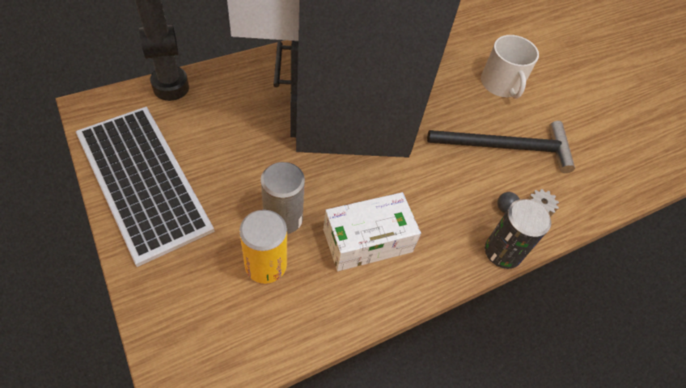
What's the straight distance from the mug at pixel (506, 73) over to the ball at pixel (506, 200)? (Unit: inches)

roughly 12 inches

Which sits in front relative to the camera, the point at (175, 276) or the gear at pixel (545, 200)?

the point at (175, 276)

At what distance from the camera does the point at (171, 202) appear? (Unit: inches)

roughly 34 inches

Find the distance between the keyboard at pixel (144, 185) and the camera. (Unit: inches)

roughly 34 inches

Report the depth difference of the point at (684, 50) with respect to the point at (199, 219). (Unit: inches)

roughly 15 inches

